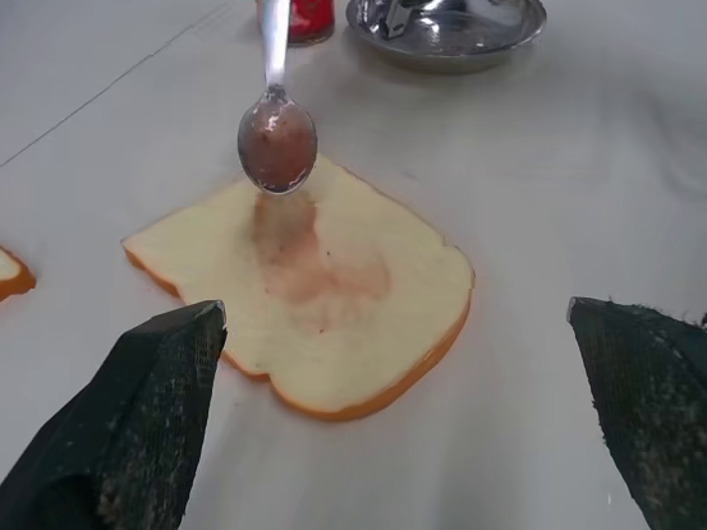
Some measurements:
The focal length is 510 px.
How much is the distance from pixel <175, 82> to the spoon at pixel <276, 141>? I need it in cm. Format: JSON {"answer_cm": 18.6}
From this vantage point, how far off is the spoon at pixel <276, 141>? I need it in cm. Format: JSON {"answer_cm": 21.0}
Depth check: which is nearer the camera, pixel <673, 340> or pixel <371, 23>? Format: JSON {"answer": "pixel <673, 340>"}
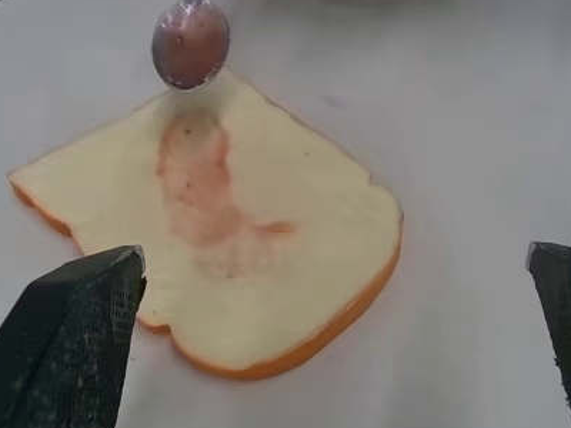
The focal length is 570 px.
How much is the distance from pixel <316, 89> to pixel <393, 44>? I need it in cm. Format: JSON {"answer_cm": 5.8}
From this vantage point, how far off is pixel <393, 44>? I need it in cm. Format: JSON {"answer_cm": 30.3}
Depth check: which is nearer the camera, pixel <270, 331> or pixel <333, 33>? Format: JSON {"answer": "pixel <270, 331>"}
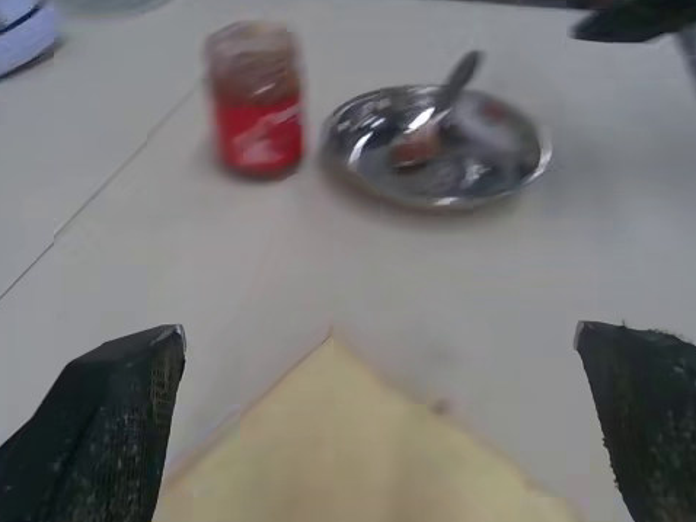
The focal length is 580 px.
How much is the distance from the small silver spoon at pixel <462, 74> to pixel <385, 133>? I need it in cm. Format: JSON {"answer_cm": 7.3}
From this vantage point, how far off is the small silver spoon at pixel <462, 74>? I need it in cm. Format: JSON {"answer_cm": 41.3}
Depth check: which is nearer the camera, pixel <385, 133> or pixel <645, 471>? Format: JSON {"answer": "pixel <645, 471>"}
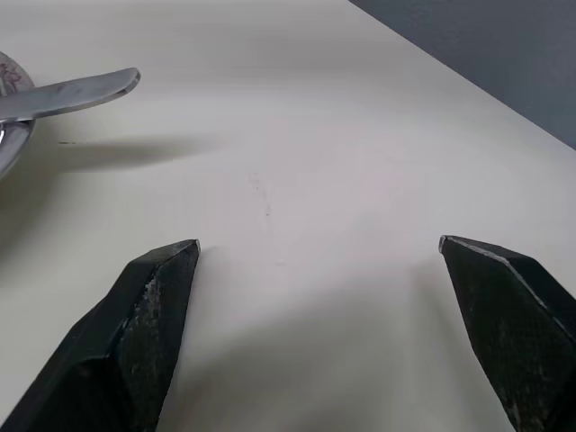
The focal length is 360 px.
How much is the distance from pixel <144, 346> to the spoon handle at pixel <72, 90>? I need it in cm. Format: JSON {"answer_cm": 9.0}
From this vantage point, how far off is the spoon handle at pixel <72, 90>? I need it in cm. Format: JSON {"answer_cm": 11.3}
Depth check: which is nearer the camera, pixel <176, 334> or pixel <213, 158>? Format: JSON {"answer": "pixel <176, 334>"}
